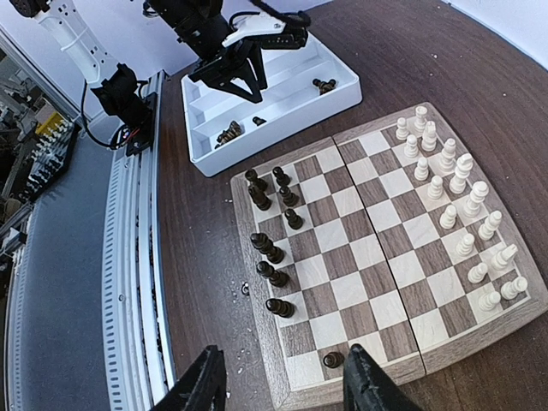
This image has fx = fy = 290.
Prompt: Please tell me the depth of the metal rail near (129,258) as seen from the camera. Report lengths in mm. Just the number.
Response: 408

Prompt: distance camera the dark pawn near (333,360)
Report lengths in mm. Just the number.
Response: 227

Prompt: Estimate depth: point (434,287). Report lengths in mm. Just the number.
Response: 233

